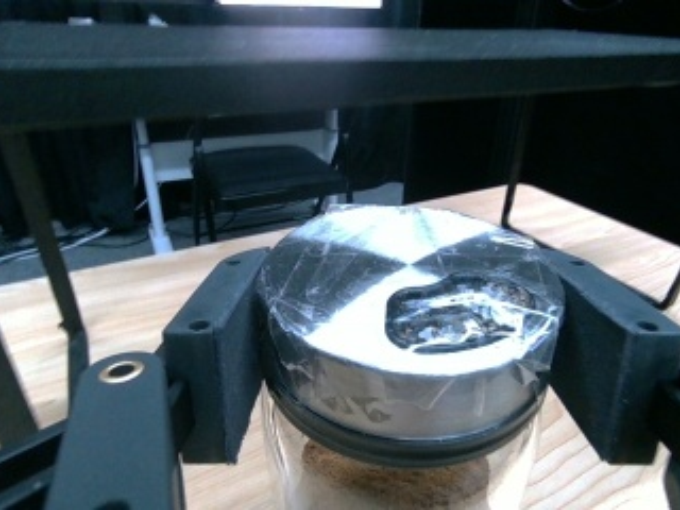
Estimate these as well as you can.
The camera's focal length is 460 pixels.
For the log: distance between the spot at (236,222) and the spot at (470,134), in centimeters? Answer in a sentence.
I'd say 97.5 cm.
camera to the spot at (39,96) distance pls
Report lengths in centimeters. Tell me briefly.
11.4 cm from the camera.
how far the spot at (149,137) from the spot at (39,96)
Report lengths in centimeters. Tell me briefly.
Close to 169.3 cm.
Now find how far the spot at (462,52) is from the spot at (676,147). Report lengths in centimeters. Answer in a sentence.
It's about 119.3 cm.
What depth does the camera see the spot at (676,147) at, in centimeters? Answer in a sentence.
I'd estimate 109.0 cm.
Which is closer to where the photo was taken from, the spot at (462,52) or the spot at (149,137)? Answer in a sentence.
I'd say the spot at (462,52).
